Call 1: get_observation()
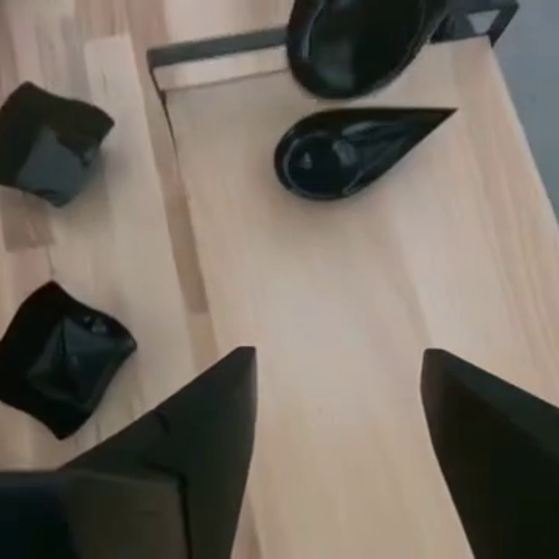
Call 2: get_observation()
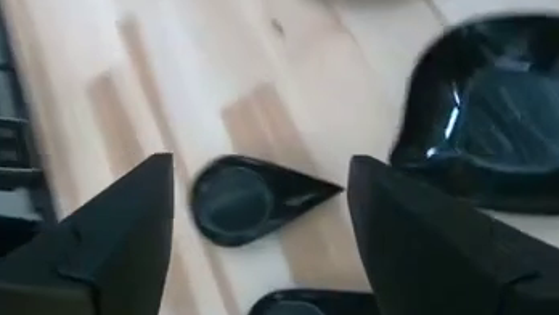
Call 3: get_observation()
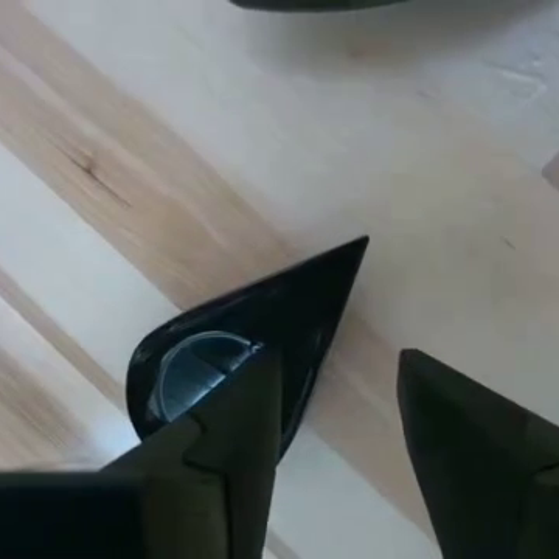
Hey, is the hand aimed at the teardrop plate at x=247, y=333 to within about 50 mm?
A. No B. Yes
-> B
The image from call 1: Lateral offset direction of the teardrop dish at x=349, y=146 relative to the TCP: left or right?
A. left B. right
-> B
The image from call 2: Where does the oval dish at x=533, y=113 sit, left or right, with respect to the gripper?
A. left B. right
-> B
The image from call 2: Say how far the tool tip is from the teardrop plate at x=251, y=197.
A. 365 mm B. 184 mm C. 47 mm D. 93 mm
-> B
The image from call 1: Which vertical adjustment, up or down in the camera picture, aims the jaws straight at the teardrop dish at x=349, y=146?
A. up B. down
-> A
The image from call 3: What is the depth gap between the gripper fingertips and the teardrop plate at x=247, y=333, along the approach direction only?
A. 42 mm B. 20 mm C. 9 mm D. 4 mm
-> B
